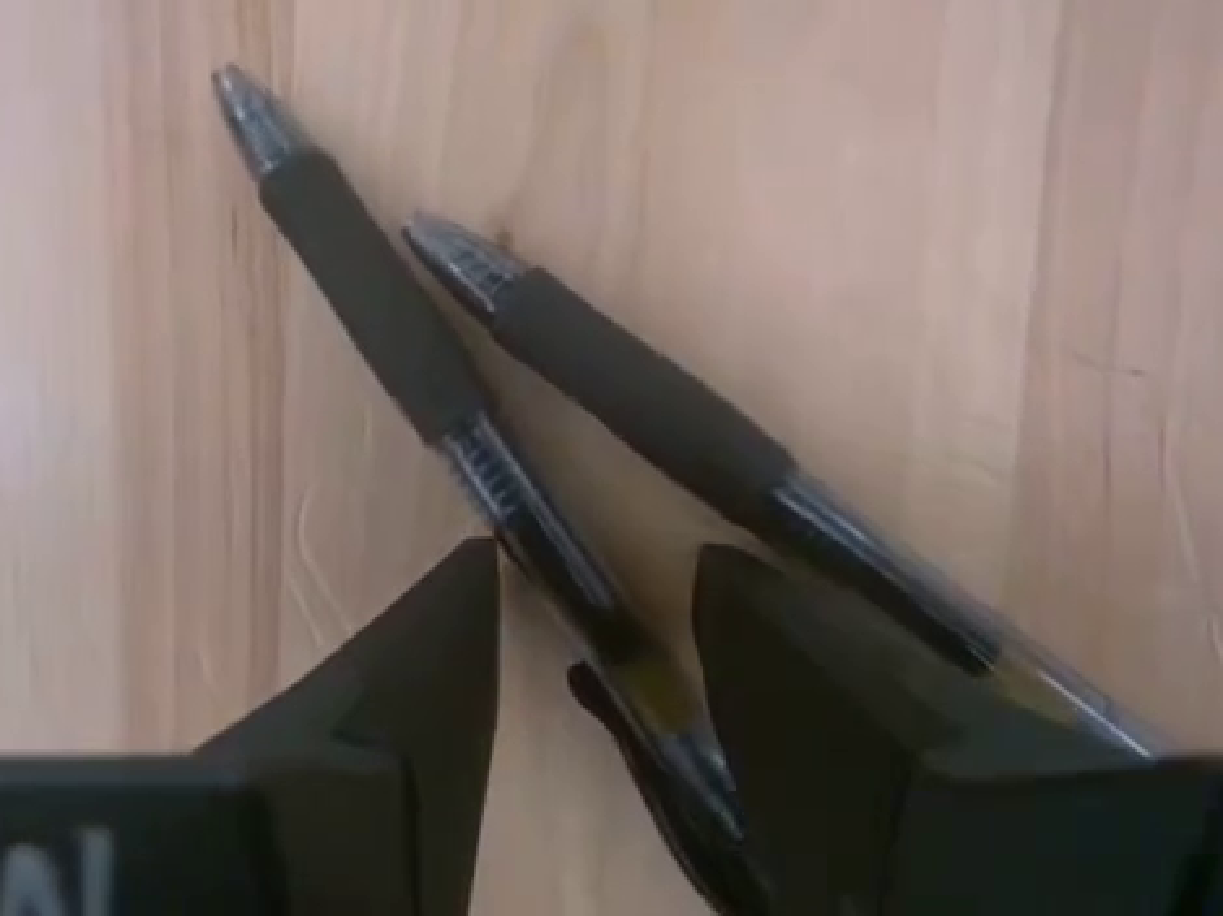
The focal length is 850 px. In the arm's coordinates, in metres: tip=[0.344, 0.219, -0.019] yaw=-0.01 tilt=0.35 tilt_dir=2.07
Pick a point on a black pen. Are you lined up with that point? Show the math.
Black pen: pixel (659, 409)
Going straight down, the gripper lands at: (614, 590)
Gap right in the image ≈ 0.006 m
Gap up in the image ≈ 0.024 m
Image right, in the arm's axes = (cos(yaw), sin(yaw)) = (cos(-0.01), sin(-0.01)) = (1.000, -0.010)
Image up, in the arm's axes = (-sin(yaw), cos(yaw)) = (0.010, 1.000)
Move = gap right × image right + gap up × image up = 0.006 × (1.000, -0.010) + 0.024 × (0.010, 1.000) = (0.006, 0.024) m
New position = tip + move = (0.344, 0.219) + (0.006, 0.024) = (0.350, 0.243) m
Distance to move = √(0.006² + 0.024²) = 0.025 m
Lined up (within 0.02 m)? 0.025 ≥ 0.02, so no
